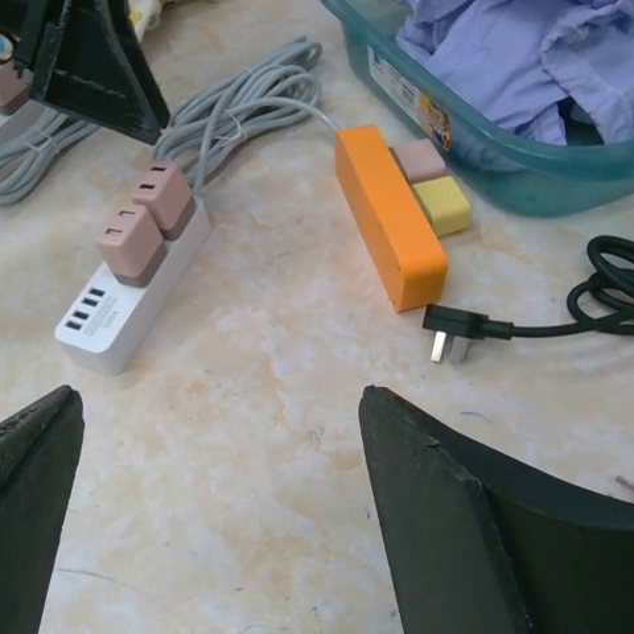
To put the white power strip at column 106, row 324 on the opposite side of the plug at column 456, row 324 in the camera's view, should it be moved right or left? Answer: right
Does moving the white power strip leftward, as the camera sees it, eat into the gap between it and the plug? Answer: no
